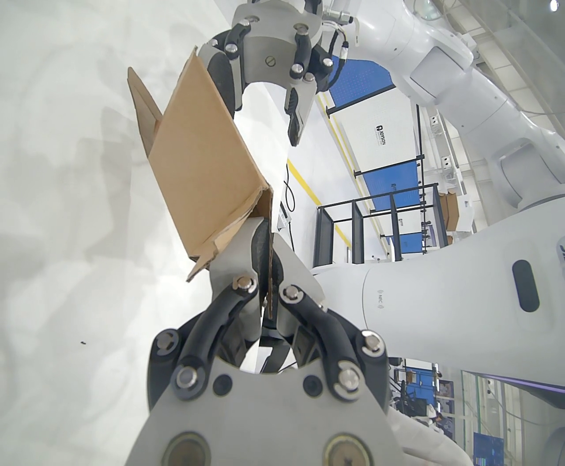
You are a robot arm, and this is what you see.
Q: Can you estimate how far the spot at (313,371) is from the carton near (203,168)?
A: 11.9 cm
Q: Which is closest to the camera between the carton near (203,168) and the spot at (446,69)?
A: the carton near (203,168)
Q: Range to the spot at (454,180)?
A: 391.6 cm
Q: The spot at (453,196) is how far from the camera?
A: 158.4 cm
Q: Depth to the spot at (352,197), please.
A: 353.7 cm
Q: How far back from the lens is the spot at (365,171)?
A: 371.4 cm
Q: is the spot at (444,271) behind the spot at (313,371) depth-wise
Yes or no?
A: yes
